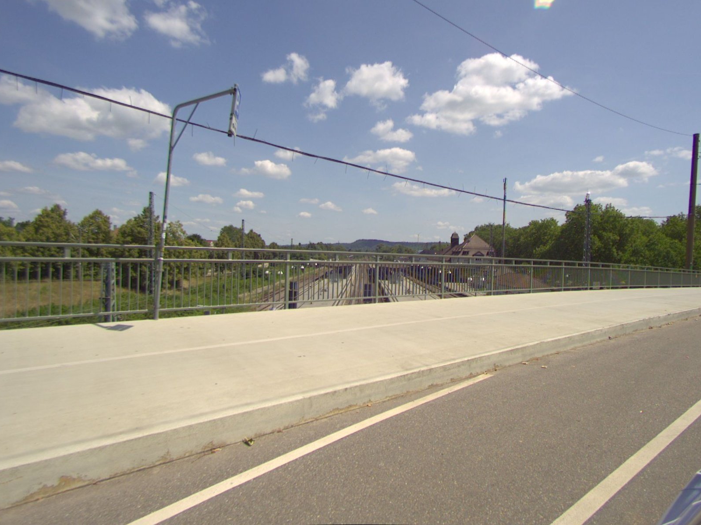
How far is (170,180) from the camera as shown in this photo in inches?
297

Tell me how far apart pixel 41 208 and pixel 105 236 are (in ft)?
37.4

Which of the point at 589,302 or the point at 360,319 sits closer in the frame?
the point at 360,319

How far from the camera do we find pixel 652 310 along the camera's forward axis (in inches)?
456

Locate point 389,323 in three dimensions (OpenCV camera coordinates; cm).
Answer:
(72, 105, 786)

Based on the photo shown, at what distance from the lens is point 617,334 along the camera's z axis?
29.3ft

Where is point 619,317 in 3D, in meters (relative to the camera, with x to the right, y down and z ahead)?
(6.22, 1.22, 9.90)

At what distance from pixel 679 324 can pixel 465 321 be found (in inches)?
263

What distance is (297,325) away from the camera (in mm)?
7346

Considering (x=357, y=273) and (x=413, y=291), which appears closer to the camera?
(x=357, y=273)

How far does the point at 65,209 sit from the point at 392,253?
76802 mm

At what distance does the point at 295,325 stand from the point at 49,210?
78649 millimetres

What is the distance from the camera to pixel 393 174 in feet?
38.8

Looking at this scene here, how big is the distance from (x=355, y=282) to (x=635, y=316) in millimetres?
6662

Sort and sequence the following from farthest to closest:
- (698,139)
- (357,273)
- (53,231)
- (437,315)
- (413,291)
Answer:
(53,231), (698,139), (413,291), (357,273), (437,315)

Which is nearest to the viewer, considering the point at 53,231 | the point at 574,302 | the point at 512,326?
the point at 512,326

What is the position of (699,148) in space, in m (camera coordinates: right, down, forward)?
(26.38, -8.32, 32.12)

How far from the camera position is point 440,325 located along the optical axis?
25.7 ft

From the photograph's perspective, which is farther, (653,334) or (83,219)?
(83,219)

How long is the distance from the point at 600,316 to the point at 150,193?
60.8m

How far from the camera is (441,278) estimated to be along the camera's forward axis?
1232 cm

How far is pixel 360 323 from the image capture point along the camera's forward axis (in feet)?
25.7

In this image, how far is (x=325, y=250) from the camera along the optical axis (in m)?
9.71
